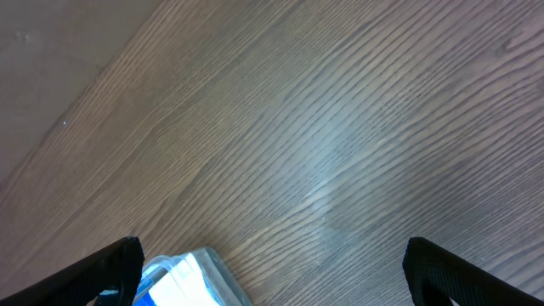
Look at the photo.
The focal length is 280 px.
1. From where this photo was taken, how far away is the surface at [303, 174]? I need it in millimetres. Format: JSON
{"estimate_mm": 344}
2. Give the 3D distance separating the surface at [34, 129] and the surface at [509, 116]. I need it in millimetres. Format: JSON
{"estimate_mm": 691}
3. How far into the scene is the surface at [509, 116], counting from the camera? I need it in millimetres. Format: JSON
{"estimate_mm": 278}
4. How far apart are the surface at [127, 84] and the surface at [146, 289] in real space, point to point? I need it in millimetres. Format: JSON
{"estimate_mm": 312}
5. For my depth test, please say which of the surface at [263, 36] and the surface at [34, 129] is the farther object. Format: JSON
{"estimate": "surface at [34, 129]"}
